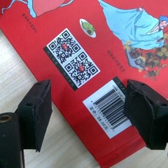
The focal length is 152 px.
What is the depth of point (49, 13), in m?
0.12
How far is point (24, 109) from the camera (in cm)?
6.9
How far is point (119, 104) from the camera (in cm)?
9.8
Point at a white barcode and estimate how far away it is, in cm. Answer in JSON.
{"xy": [110, 105], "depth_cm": 9.9}
